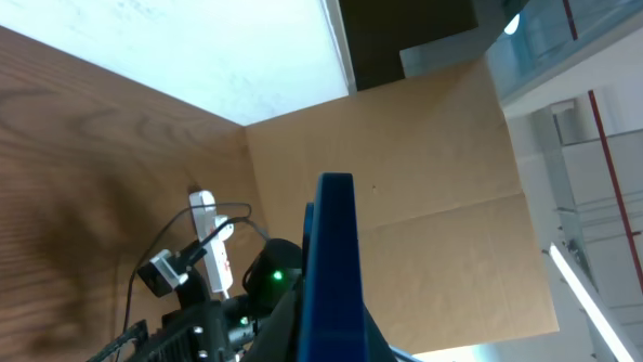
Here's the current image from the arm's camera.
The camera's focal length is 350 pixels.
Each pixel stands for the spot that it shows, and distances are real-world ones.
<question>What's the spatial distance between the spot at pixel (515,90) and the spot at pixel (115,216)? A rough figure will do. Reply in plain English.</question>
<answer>About 2887 mm.</answer>
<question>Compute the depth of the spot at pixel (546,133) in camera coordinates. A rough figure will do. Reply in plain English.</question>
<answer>About 2985 mm.</answer>
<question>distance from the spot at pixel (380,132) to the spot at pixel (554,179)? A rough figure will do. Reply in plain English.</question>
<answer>They're about 2637 mm apart.</answer>
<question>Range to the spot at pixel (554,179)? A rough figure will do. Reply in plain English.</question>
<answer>Close to 2961 mm.</answer>
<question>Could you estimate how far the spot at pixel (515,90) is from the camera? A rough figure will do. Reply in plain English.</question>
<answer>Somewhere near 2656 mm.</answer>
